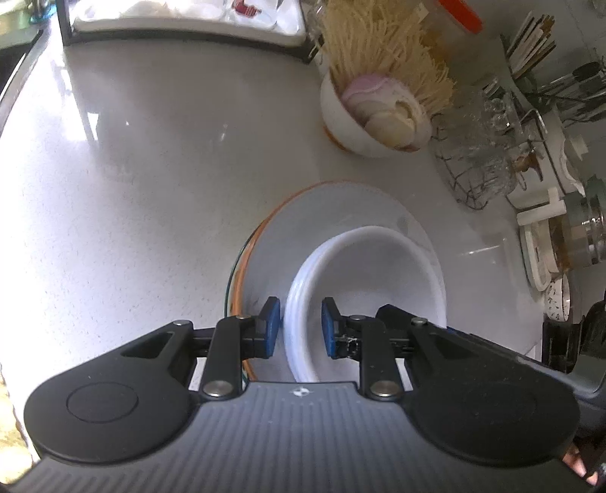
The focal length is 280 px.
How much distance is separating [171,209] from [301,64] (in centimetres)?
22.5

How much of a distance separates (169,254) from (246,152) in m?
0.11

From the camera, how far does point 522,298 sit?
43.4cm

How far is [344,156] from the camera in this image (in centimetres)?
28.2

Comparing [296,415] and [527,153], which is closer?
[296,415]

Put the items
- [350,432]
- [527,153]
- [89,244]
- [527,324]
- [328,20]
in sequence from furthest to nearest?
[527,324]
[527,153]
[328,20]
[89,244]
[350,432]

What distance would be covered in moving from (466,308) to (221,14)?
0.47 meters

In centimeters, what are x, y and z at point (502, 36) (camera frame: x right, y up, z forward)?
(35.2, 35.4, 30.7)

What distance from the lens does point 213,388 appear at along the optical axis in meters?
0.06

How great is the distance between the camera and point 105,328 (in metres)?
0.15

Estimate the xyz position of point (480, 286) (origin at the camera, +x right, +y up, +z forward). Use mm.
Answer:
(262, -72, 355)

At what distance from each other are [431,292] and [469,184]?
0.27 metres

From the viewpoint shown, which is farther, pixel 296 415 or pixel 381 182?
pixel 381 182

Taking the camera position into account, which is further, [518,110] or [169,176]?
[518,110]

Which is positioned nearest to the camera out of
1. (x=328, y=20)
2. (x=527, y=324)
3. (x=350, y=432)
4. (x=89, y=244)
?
(x=350, y=432)

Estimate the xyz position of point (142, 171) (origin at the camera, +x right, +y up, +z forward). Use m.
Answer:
(-0.122, 0.050, 0.188)

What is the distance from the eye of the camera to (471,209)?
0.38 metres

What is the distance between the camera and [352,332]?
107 millimetres

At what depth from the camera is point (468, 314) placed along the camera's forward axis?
1.076 ft

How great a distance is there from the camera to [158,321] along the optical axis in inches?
6.73

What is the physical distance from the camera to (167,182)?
0.642ft

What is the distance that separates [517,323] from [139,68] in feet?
2.23

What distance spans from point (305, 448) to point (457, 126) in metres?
0.39
